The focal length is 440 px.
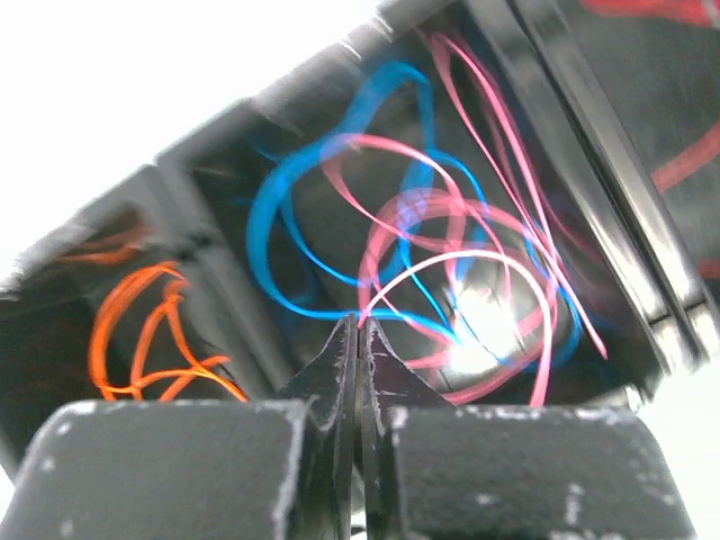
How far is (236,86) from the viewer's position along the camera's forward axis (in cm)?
21.7

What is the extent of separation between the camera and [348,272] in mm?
220

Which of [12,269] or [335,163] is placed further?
[335,163]

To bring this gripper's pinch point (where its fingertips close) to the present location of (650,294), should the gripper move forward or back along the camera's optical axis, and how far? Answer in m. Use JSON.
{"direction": "back", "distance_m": 0.022}

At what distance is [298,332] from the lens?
0.168 metres

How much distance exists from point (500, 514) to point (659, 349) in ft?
0.424

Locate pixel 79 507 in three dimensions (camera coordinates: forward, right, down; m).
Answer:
(0.029, -0.019, 0.016)

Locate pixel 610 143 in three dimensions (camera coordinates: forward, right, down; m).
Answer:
(0.123, 0.070, -0.037)

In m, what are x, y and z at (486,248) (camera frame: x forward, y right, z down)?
(0.210, 0.059, -0.012)

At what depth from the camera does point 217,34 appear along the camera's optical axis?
0.709 ft

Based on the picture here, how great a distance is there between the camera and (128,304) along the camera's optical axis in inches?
9.08

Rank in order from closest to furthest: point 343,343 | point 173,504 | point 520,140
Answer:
point 173,504
point 343,343
point 520,140

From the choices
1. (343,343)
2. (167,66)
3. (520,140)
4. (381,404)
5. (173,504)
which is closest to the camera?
(173,504)

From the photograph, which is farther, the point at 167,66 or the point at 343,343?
the point at 167,66

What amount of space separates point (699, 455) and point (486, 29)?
8.60 inches

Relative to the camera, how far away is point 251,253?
15.8 cm

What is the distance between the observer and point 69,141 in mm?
235

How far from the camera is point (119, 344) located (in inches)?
9.21

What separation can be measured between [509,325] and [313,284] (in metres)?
0.098

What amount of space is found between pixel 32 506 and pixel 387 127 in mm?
199

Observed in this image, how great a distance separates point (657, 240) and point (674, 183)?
0.094 metres

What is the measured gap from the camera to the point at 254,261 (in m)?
0.157

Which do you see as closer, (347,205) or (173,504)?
(173,504)

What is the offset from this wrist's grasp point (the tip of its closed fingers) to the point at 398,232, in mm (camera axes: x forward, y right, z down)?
(64, 19, -38)

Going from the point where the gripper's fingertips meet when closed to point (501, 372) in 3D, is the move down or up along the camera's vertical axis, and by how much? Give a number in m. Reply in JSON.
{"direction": "down", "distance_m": 0.032}

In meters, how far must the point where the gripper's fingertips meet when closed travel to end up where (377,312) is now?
0.072

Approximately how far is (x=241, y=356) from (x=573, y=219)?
117mm
